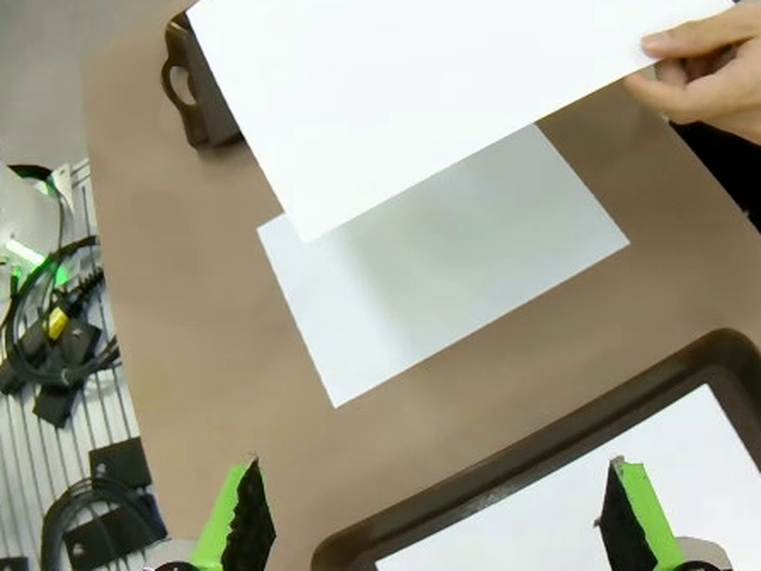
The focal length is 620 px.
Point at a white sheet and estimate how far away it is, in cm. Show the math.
Location: (421, 271)
Opposite edges: (294, 319), (569, 168)
Apparent size = √((569 - 294)² + (319 - 168)²) = 314 px
Actual size ≈ 25.7 cm
Distance from the camera = focal length × actual size / apparent size = 620 × 25.7 / 314 = 50.7 cm
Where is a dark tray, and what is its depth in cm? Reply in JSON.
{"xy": [724, 360], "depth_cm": 40.6}
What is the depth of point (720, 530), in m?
0.360
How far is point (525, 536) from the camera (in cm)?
39.3
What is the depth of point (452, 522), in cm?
41.0
